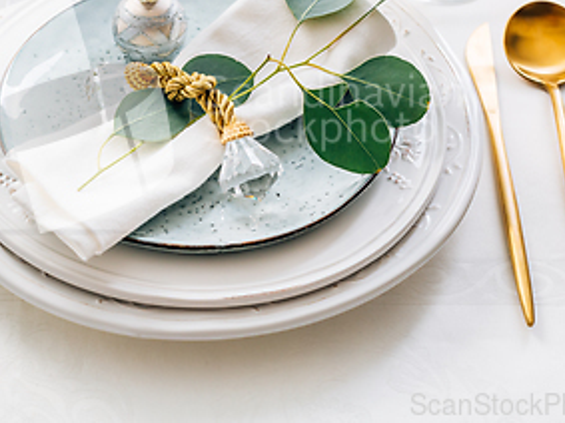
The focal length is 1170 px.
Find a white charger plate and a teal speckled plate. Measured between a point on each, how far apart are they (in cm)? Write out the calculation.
White charger plate: pixel (170, 318), depth ~ 51.9 cm
Teal speckled plate: pixel (92, 92), depth ~ 60.3 cm
Offset in the image plane ~ 10.8 cm
Depth offset = 60.3 - 51.9 = 8.4 cm
Total distance = sqrt(offset in the image plane**2 + depth offset**2) = sqrt(10.8**2 + 8.4**2) = 13.7 cm
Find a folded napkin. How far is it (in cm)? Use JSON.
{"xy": [194, 142], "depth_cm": 55.9}
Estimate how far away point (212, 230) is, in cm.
53.7
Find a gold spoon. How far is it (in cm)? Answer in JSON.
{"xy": [558, 64], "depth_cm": 65.7}
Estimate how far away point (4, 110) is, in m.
0.590
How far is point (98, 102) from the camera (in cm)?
59.7
